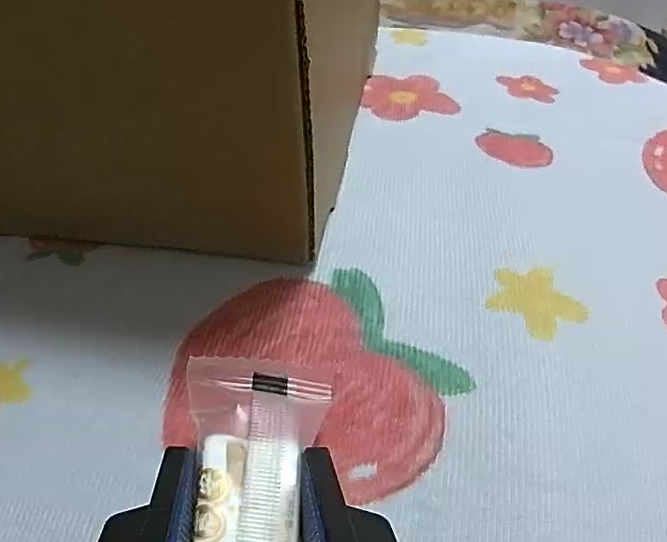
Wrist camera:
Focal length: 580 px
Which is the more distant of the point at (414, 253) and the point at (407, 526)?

The point at (414, 253).

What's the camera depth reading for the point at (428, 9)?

1172 millimeters.

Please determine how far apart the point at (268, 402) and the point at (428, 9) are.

1231 millimeters.

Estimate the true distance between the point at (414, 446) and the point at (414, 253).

73 millimeters.

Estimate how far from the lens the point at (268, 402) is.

126 millimeters.

